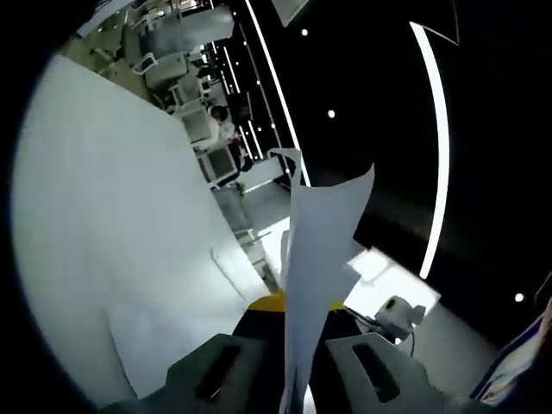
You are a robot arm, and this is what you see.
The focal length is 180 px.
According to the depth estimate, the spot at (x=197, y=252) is 360 mm from the camera.
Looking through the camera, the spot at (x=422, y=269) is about 1962 mm away.
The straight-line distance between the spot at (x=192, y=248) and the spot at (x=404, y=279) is 3143 mm.
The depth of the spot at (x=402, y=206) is 2437 mm.
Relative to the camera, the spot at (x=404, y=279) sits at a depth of 2435 mm.
